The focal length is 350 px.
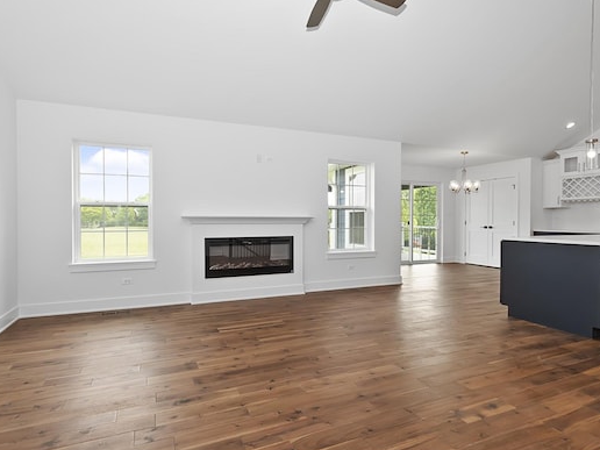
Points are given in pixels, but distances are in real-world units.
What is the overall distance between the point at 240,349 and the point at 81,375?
48.1 inches

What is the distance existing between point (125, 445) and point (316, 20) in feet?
10.3

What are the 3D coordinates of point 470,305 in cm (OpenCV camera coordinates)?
(228, 108, 482)

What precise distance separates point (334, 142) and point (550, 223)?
596 centimetres

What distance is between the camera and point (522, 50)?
479 cm

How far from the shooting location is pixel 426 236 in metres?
9.56

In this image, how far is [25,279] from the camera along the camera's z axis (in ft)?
12.9

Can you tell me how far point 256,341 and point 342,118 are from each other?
3.57 meters

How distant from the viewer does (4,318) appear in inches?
137

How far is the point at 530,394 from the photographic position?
2348 millimetres

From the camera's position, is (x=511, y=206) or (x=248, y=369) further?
(x=511, y=206)

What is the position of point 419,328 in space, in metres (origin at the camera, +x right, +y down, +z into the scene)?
(1.25, 1.09, 3.75)

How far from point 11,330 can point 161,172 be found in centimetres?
239

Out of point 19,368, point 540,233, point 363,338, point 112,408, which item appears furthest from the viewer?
point 540,233

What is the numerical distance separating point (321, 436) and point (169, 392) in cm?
107

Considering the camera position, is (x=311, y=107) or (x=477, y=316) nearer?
(x=477, y=316)

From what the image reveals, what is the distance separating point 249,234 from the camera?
16.6ft

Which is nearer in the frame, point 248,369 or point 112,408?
point 112,408

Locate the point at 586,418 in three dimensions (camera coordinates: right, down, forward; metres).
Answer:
(1.64, 1.11, 2.09)

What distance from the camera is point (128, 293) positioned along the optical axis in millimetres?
4406

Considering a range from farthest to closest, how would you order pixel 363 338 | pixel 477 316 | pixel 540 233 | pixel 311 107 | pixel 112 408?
pixel 540 233, pixel 311 107, pixel 477 316, pixel 363 338, pixel 112 408

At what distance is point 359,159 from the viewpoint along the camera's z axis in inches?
236

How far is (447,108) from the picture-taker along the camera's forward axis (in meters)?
5.64
